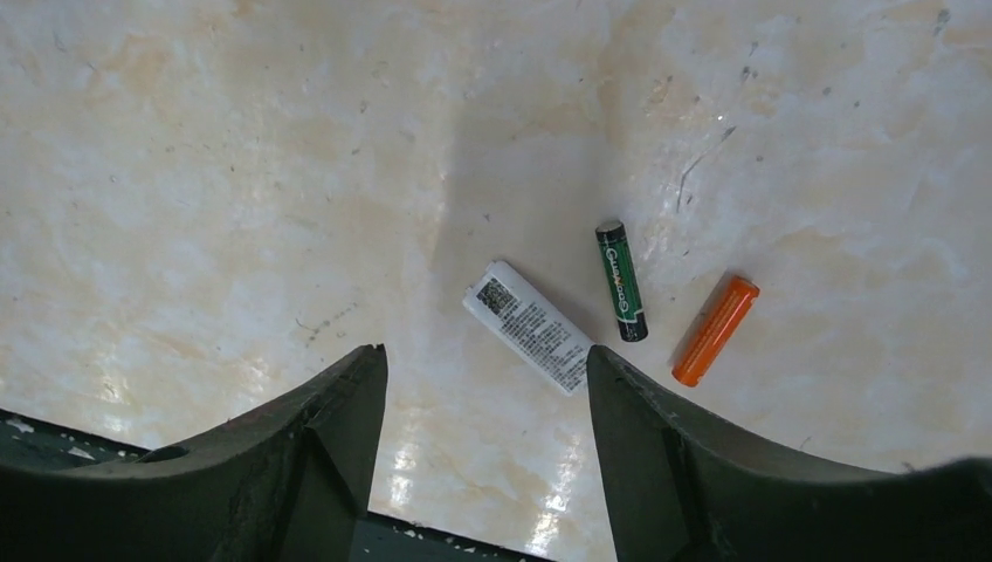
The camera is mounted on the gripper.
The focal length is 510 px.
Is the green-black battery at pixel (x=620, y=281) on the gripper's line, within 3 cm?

No

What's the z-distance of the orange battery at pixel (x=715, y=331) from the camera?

17.7 cm

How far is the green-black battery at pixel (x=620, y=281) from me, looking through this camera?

17.3 cm

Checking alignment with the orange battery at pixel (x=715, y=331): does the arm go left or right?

Right

